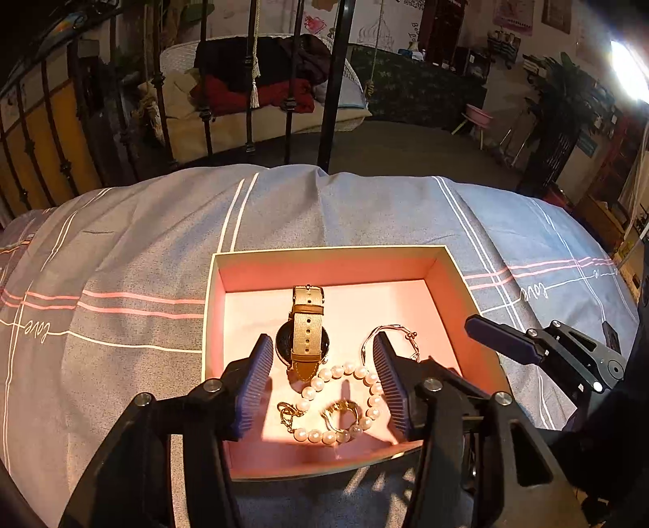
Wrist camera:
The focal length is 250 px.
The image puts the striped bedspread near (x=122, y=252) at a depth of 19.6 centimetres.
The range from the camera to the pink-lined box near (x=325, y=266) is 20.2 centimetres.
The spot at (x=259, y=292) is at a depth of 21.0 centimetres.
